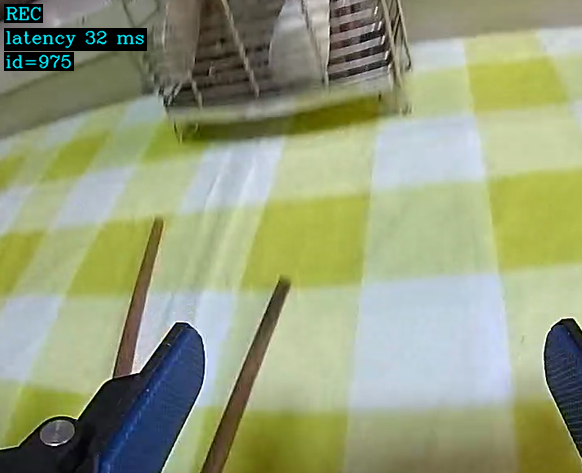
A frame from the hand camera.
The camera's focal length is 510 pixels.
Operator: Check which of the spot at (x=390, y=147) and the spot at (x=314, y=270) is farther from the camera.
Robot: The spot at (x=390, y=147) is more distant.
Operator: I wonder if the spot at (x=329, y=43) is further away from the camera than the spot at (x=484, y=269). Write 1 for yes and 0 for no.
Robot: 1
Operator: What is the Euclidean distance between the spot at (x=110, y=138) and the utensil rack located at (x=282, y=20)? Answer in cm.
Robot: Around 20.3 centimetres, point to point.
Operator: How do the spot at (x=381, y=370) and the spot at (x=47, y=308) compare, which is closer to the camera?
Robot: That would be the spot at (x=381, y=370).
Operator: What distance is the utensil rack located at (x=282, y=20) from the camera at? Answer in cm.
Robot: It's roughly 25.6 centimetres from the lens.
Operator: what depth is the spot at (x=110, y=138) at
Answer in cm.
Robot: 39.4 centimetres, roughly.
